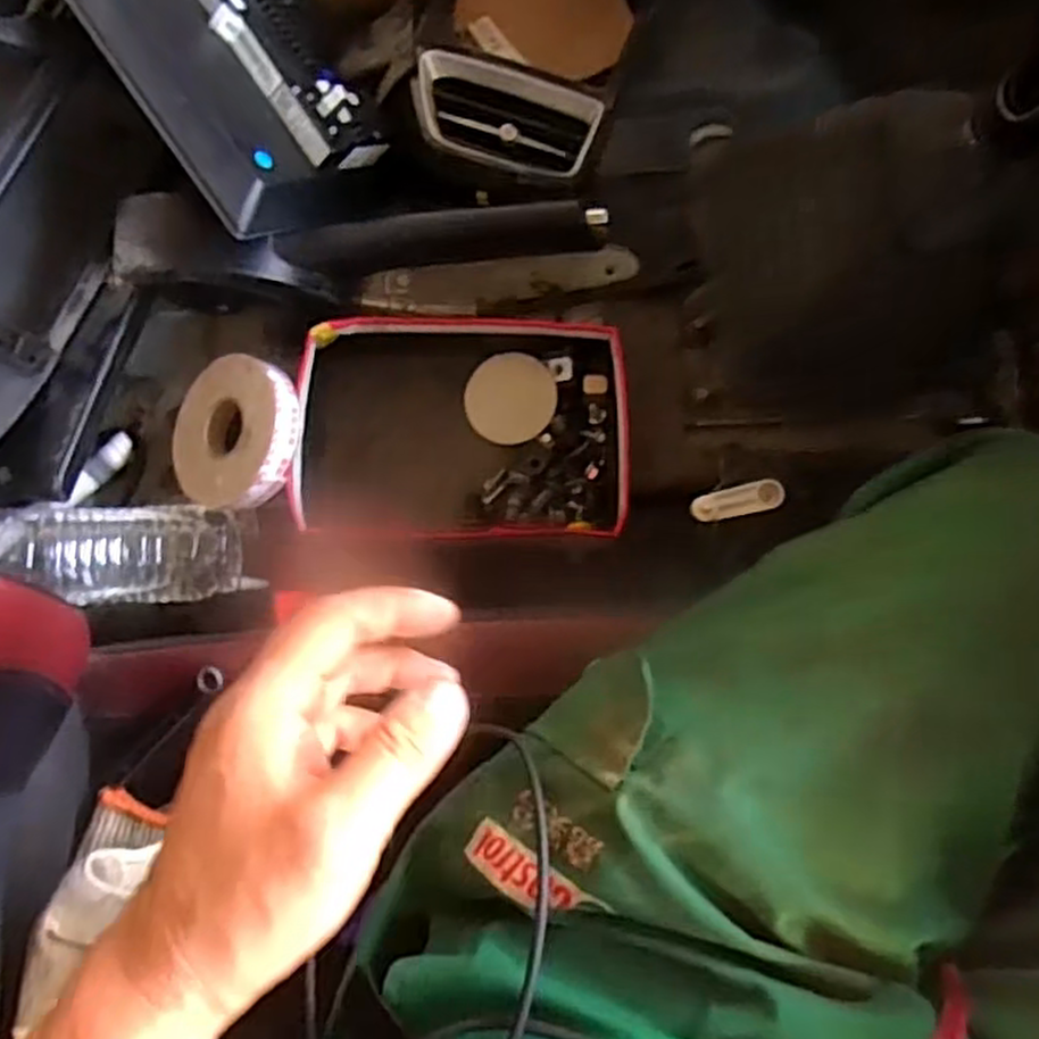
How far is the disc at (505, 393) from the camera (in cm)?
58.5
